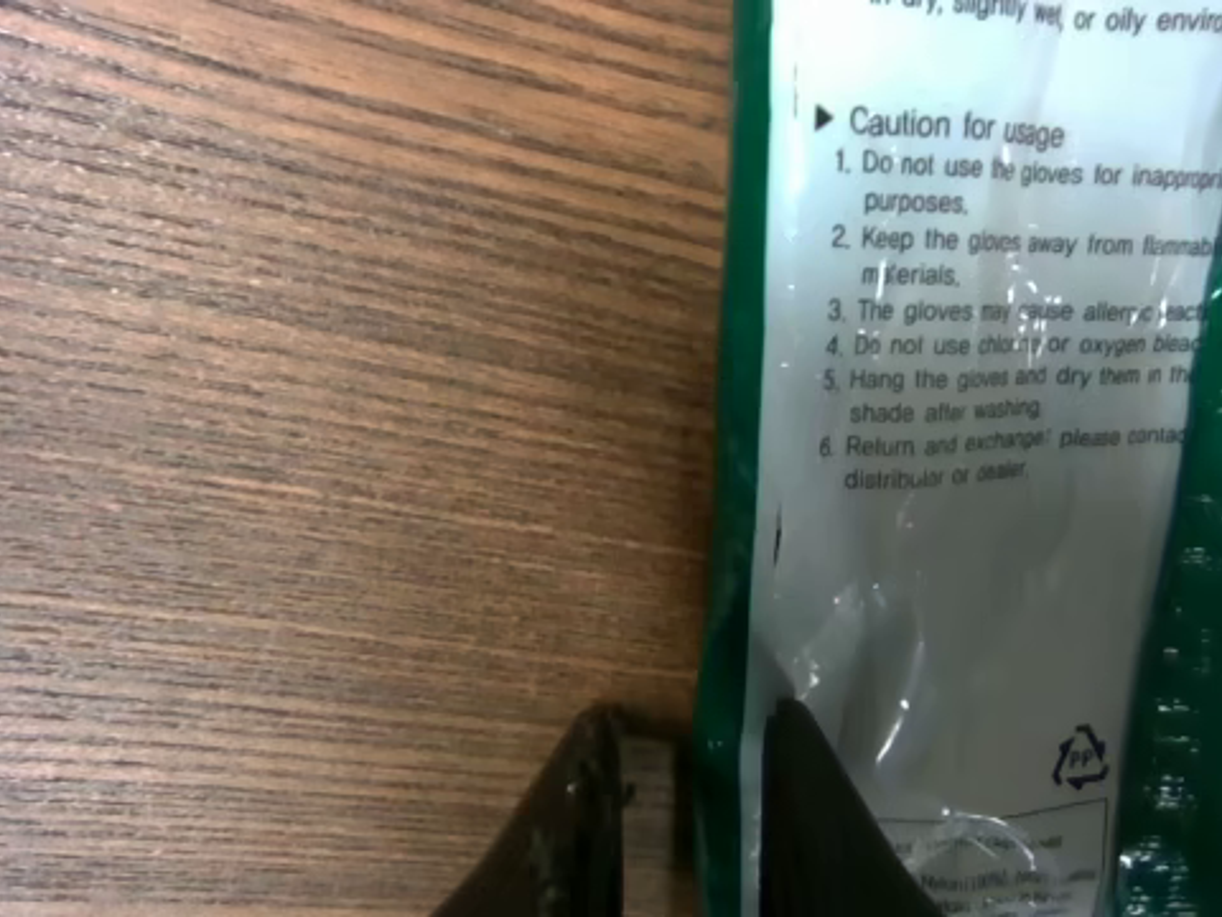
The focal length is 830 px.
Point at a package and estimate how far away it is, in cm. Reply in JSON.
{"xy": [983, 141], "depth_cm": 8.5}
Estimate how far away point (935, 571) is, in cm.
9.3
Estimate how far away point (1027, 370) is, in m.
0.090
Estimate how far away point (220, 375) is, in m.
0.083
